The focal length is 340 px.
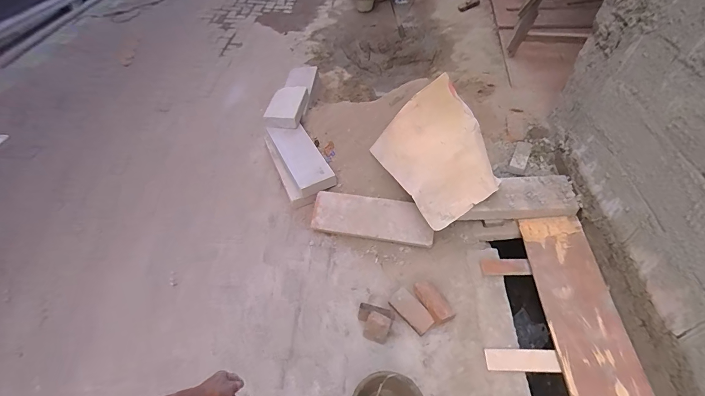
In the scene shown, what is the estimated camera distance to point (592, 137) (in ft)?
4.60

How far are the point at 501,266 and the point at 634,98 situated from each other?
0.77m

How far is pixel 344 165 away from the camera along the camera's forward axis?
1785 mm

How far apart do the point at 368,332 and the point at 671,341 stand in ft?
3.19

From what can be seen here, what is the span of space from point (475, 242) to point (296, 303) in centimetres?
85.1

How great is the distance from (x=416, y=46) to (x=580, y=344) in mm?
2104

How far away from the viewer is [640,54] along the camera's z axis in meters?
1.15

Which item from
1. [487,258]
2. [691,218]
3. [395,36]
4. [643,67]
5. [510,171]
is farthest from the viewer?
[395,36]

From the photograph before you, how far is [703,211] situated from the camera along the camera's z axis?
94.7 centimetres

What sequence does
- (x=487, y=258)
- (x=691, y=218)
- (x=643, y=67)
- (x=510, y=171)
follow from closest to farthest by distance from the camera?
1. (x=691, y=218)
2. (x=643, y=67)
3. (x=487, y=258)
4. (x=510, y=171)

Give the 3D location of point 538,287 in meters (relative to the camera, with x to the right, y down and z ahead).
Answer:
(0.716, 0.347, 1.315)

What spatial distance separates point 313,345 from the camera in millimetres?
1353

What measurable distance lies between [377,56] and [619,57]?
5.266ft

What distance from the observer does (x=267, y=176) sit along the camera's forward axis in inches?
76.31

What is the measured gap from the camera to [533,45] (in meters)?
2.18

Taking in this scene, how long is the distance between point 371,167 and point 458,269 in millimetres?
620

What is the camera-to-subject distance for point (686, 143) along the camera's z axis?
1.00 metres

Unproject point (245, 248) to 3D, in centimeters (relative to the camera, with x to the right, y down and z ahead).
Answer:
(-50.7, 23.9, 161.1)

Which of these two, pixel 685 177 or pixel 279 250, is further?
pixel 279 250

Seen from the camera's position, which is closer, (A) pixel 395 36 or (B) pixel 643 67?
(B) pixel 643 67

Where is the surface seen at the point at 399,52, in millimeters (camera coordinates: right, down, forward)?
(344, -1077, 2526)

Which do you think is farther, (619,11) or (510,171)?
(510,171)

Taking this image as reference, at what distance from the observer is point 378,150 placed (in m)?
1.63
